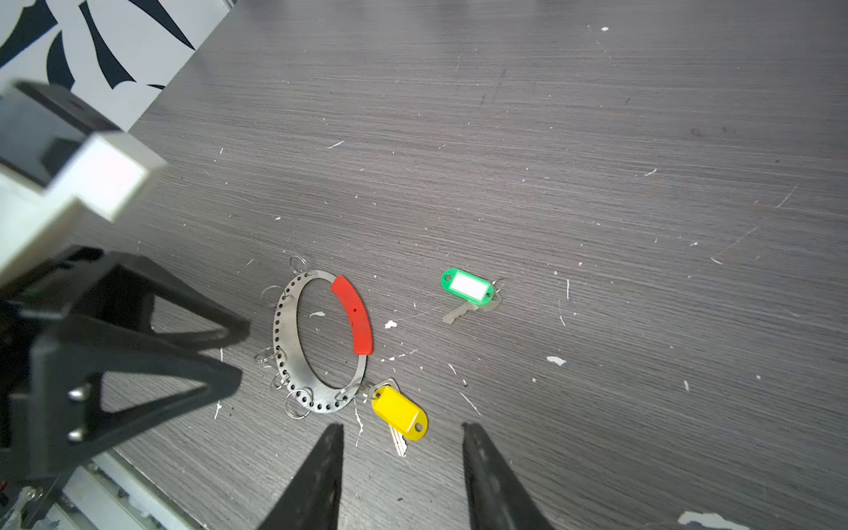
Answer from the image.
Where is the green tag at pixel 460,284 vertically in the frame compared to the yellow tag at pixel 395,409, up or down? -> up
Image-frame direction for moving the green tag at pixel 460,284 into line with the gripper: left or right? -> left
